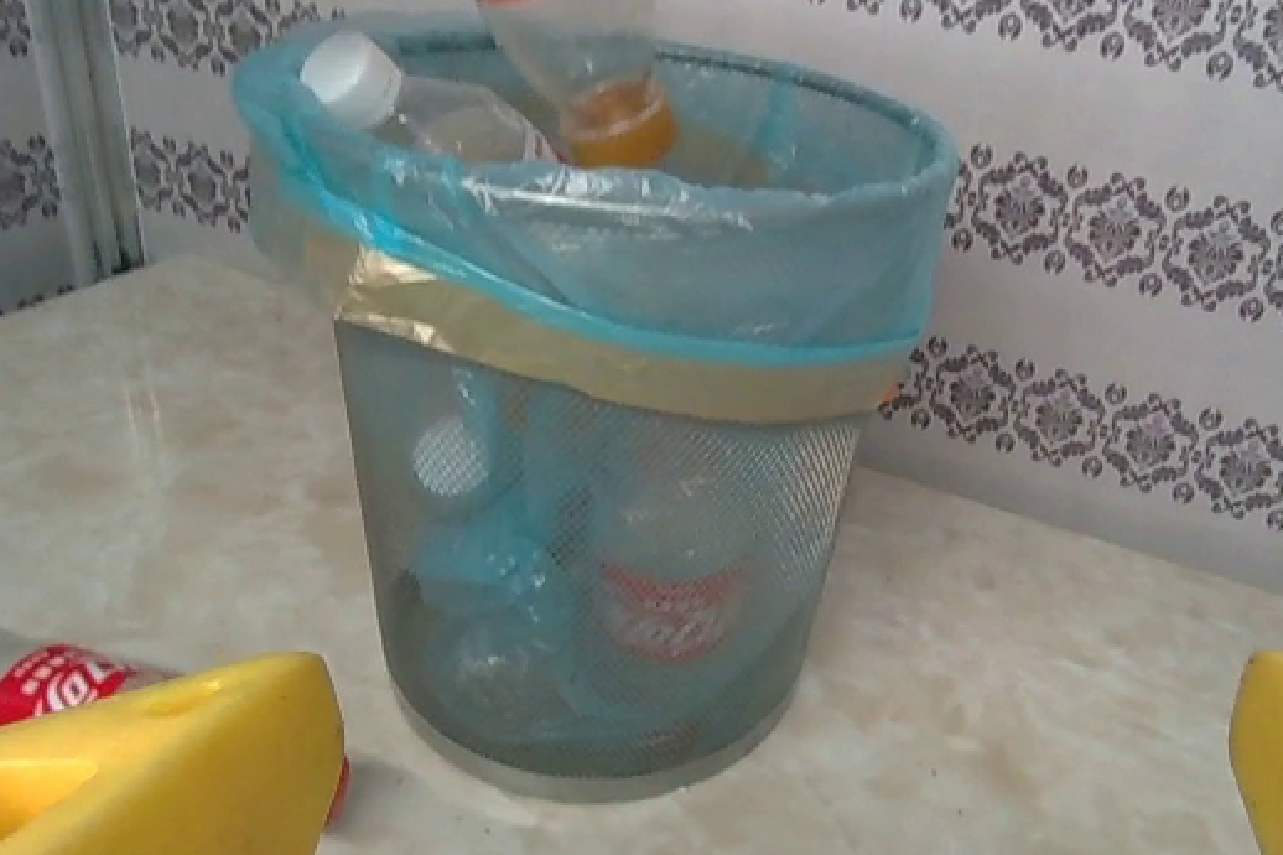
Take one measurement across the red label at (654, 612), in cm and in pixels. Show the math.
True span ≈ 5.1 cm
Endpoints: (606, 611), (735, 615)
Span in pixels = √((735 - 606)² + (615 - 611)²) = 129 px
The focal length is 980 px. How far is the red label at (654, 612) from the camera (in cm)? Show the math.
Distance from the camera = focal length × true span / span in pixels = 980 × 5.1 / 129 = 38.7 cm
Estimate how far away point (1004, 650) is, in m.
0.543
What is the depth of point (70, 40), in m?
0.771
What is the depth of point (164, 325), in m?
0.739
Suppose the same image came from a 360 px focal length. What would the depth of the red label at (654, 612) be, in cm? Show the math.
Distance from the camera = focal length × true span / span in pixels = 360 × 5.1 / 129 = 14.2 cm
